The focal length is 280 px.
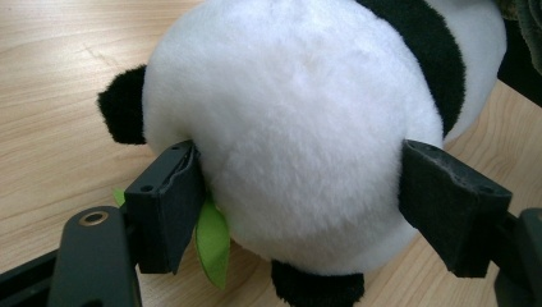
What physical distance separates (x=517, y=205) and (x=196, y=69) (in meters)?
0.298

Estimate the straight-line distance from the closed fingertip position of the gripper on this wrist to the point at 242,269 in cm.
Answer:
7.0

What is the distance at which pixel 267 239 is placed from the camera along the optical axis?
3.86 inches

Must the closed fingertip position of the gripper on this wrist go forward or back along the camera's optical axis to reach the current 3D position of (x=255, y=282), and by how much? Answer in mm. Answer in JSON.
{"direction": "forward", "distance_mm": 29}

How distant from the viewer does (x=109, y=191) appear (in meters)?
0.148

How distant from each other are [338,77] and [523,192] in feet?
0.926

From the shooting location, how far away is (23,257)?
4.69 inches

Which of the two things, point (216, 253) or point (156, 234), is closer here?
point (156, 234)

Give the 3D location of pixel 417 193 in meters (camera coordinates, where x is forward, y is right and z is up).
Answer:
(0.078, 0.042, -0.011)

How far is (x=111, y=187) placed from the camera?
0.149 meters

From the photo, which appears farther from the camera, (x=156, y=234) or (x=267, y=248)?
(x=267, y=248)

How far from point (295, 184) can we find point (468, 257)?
47mm

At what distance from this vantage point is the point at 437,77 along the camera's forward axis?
0.403 ft

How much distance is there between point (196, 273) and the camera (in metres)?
0.136

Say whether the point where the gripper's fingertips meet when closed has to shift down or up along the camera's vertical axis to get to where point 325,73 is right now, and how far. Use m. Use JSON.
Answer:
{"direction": "up", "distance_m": 0.028}

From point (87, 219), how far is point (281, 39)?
7.5 centimetres

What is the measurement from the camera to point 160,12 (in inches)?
10.62

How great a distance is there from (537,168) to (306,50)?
0.345m

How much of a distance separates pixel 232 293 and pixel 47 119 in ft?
0.481

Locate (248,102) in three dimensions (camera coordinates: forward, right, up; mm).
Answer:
(88, -7, 16)

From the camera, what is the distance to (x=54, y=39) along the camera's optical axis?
0.205 m

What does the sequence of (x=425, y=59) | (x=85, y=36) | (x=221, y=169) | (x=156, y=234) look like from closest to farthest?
(x=156, y=234), (x=221, y=169), (x=425, y=59), (x=85, y=36)

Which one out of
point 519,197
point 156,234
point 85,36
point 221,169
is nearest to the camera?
point 156,234

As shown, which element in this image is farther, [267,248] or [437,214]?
[267,248]

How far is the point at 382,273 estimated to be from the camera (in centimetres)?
16.5

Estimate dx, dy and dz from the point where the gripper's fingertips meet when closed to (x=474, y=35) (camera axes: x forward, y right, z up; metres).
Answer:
(0.024, 0.091, 0.060)

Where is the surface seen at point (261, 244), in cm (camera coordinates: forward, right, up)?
(9.6, -0.3, -3.1)
